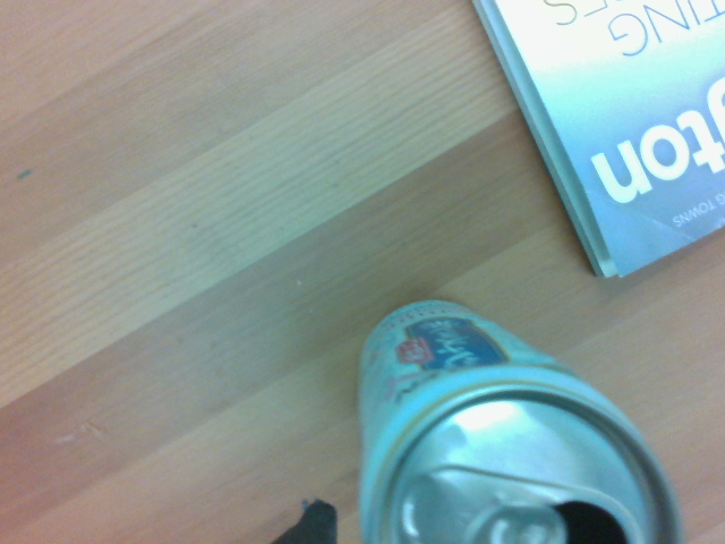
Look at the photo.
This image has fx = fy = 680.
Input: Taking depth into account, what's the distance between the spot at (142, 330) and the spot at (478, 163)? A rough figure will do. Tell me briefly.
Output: Close to 141 millimetres.
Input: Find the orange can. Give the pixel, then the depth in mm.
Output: I can't answer that: there isn't an orange can in the photo.
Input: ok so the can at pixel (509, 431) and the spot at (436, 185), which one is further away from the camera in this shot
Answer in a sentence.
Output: The spot at (436, 185) is further.
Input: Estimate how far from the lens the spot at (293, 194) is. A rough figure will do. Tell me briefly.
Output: About 257 millimetres.
